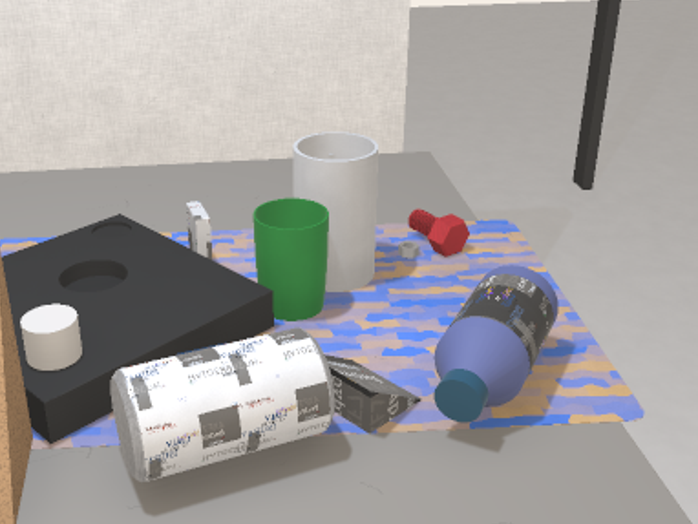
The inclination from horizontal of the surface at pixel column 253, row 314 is 90°.
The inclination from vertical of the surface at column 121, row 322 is 90°.
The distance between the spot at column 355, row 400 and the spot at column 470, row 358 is 8 cm.
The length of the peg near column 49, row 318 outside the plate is 3 cm.
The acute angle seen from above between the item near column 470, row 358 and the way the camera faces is 24°.
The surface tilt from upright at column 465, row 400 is 0°.
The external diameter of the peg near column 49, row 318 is 4 cm.
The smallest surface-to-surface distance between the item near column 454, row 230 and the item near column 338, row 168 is 5 cm.
